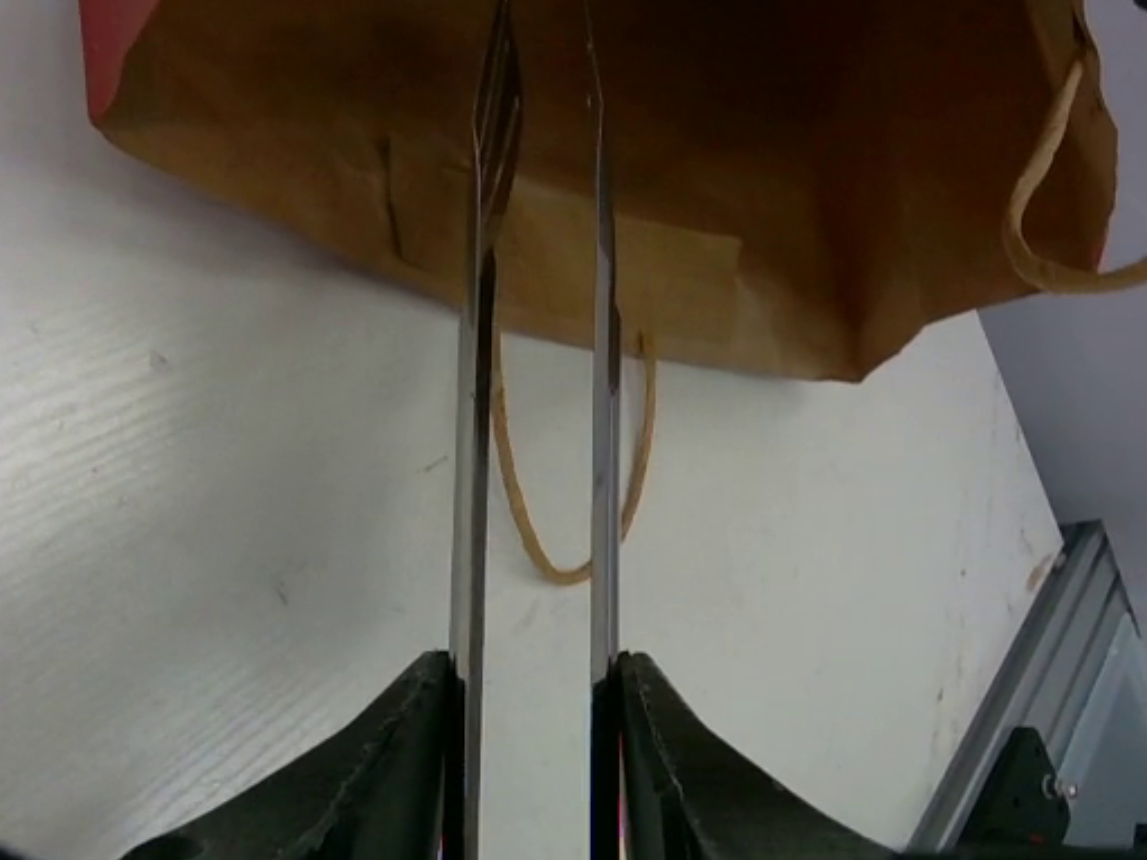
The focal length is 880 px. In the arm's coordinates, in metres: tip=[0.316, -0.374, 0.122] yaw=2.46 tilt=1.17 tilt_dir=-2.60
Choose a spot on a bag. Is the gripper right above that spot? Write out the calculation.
Bag: at (802, 171)
Where the gripper would land: (295, 677)
Offset right in the image ~ 0.191 m
Offset up in the image ~ 0.213 m
Image right, in the arm's axes = (cos(yaw), sin(yaw)) = (cos(2.46), sin(2.46)) = (-0.777, 0.630)
Image up, in the arm's axes = (-sin(yaw), cos(yaw)) = (-0.630, -0.777)
Move = offset right * image right + offset up * image up = 0.191 * (-0.777, 0.630) + 0.213 * (-0.630, -0.777) = (-0.283, -0.045) m
New position = tip + move = (0.316, -0.374) + (-0.283, -0.045) = (0.033, -0.419) m
Distance to move = sqrt((-0.283)**2 + (-0.045)**2) = 0.287 m
Lined up (within 0.02 m)? 0.287 >= 0.02, so no
